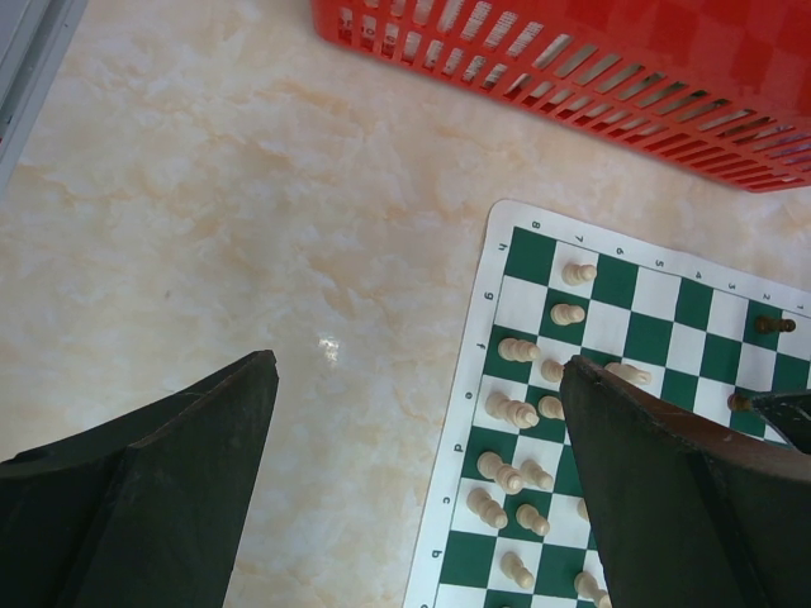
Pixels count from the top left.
Prompt: Which should be considered farther from the gripper's fingertips, the cream turned chessmen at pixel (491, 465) or the dark pawn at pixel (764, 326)?
Response: the dark pawn

Prompt: in this photo, which way does the board at pixel (672, 313) have to slide to end up at the cream turned chessmen: right or left?
Response: left

Prompt: Is advancing the gripper 12 cm enough to take its fingertips past the board at pixel (672, 313)? True or false?
Response: false

